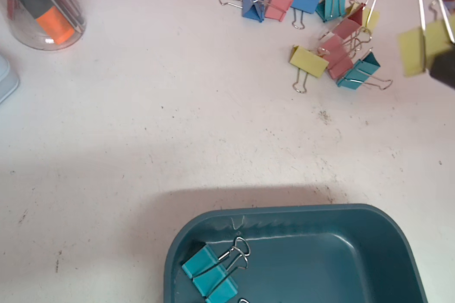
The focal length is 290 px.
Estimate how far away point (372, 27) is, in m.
0.50
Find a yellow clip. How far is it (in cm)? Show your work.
Position in the image: (305, 58)
Opposite edges: (291, 52), (324, 70)
Span in pixels = sqrt((324 - 291)^2 + (70 - 52)^2) = 38 px
Real span: about 5.5 cm
Depth = focal length * real span / span in pixels = 290 * 5.5 / 38 = 42.0 cm
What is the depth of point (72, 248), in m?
0.27
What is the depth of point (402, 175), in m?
0.41
